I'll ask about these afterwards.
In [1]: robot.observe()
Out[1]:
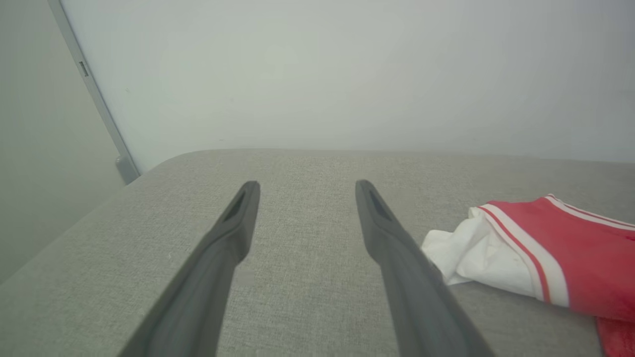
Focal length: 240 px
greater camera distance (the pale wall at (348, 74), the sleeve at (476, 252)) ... the pale wall
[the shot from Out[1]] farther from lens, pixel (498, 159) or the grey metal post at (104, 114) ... the grey metal post at (104, 114)
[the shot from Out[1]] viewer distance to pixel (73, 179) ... 612 millimeters
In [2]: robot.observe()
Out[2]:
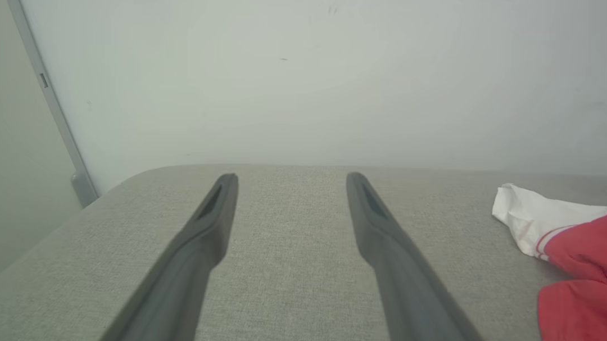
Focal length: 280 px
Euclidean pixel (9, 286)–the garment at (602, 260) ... 553 millimeters
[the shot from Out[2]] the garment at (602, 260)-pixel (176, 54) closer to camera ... the garment at (602, 260)
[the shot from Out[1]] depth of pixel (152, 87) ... 632 millimeters
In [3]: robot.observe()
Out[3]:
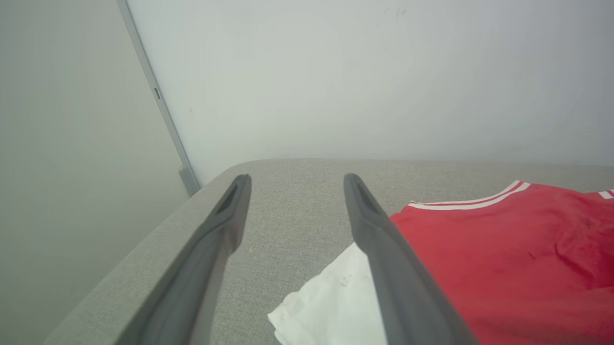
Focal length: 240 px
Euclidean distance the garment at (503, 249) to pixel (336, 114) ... 470 millimeters
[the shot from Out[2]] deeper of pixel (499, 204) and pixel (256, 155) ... pixel (256, 155)
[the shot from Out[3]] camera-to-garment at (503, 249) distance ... 222 millimeters
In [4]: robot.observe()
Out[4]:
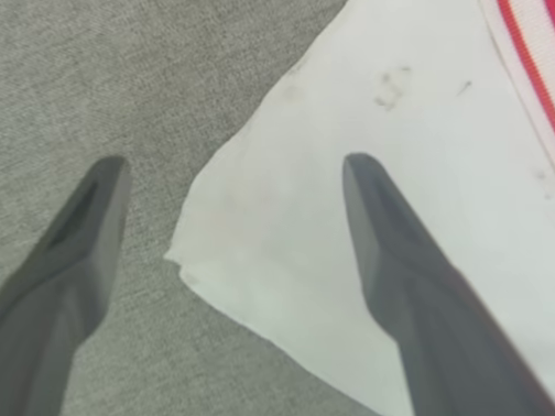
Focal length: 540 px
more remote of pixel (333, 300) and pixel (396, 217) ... pixel (333, 300)
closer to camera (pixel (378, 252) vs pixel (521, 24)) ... pixel (378, 252)
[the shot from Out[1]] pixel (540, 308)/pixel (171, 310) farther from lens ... pixel (540, 308)
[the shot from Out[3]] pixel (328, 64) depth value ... 564 millimeters
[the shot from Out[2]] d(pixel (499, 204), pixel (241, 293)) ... 324 millimeters
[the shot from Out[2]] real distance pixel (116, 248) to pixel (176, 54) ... 461 millimeters
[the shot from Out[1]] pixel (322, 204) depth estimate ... 286 millimeters
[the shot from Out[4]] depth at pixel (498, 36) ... 154 millimeters
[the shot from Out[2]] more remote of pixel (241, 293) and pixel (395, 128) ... pixel (395, 128)
